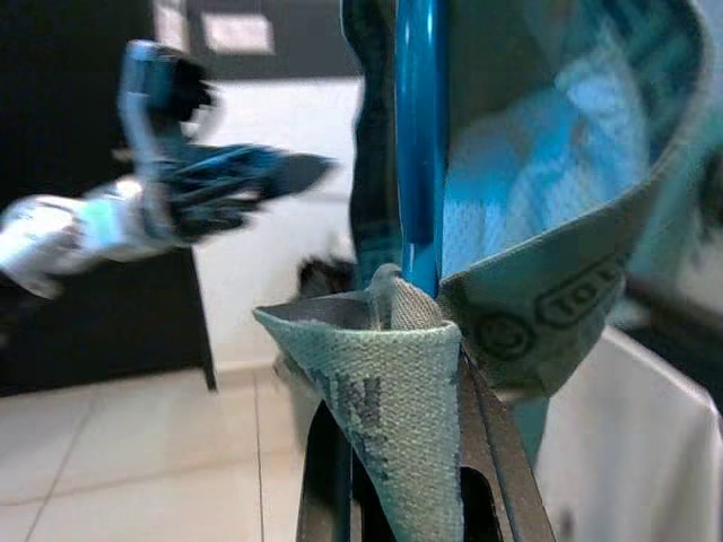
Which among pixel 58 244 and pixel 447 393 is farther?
pixel 58 244

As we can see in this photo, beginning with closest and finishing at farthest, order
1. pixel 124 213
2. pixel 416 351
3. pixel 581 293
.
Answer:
pixel 416 351 → pixel 581 293 → pixel 124 213

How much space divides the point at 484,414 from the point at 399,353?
0.088ft

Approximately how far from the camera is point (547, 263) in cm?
8.8

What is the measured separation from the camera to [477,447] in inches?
2.70

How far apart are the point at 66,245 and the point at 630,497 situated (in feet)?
1.610

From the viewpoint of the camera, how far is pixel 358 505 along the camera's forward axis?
6.6 cm

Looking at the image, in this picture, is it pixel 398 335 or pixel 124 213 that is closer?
pixel 398 335

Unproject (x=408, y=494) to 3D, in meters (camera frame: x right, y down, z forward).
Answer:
(0.007, 0.031, 0.061)

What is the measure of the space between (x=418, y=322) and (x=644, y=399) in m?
0.367

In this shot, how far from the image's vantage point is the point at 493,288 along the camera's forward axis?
0.296ft

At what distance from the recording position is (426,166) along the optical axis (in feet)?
0.312

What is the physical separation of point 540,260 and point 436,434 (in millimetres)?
45

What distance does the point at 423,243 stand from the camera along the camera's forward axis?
3.63 inches

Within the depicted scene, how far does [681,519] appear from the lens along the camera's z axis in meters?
0.346

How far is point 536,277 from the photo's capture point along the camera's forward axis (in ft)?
0.292

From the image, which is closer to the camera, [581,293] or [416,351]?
[416,351]

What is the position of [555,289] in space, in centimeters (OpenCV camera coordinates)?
(4.0, 0.5, 9.2)

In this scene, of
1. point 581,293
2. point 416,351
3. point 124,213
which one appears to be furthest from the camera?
point 124,213

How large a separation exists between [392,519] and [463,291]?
0.146 ft

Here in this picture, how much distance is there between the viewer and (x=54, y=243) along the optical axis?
0.337m

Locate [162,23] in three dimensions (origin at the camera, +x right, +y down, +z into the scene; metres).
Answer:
(-0.468, -0.575, 1.078)

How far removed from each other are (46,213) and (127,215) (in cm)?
7.5
